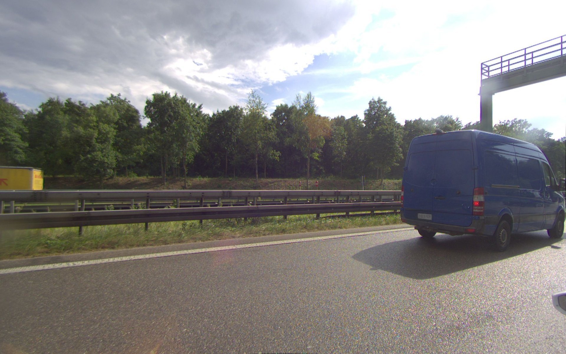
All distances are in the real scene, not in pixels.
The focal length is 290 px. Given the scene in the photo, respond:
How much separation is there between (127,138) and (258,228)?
49.8 metres

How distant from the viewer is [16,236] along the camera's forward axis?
6169mm

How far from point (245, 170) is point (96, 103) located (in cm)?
3113

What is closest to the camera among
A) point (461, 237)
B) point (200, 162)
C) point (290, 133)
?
point (461, 237)

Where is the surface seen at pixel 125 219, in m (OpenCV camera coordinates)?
(-3.60, 0.87, 6.55)

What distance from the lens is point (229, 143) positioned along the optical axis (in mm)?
67232

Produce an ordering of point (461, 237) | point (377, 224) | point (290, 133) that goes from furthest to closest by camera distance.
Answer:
point (290, 133)
point (377, 224)
point (461, 237)

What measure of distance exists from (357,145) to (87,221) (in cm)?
6653

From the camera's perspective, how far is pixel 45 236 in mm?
6054

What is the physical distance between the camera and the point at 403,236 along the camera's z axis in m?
6.97

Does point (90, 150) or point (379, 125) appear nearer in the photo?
point (90, 150)

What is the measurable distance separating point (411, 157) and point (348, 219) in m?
3.60

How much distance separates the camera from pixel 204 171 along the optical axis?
71698 millimetres

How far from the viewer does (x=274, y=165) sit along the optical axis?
220ft

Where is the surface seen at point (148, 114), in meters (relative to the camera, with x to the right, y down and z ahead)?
(-24.16, -11.00, 51.38)

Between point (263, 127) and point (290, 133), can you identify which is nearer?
point (263, 127)

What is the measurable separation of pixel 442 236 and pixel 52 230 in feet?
29.0

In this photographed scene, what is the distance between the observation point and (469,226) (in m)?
6.05

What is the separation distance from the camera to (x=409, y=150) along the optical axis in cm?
691

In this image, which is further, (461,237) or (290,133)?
(290,133)

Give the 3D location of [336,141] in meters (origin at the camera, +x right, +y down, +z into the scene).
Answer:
(12.02, -8.50, 67.58)

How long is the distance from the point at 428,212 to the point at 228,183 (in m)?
49.9

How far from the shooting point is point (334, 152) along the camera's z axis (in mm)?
68795
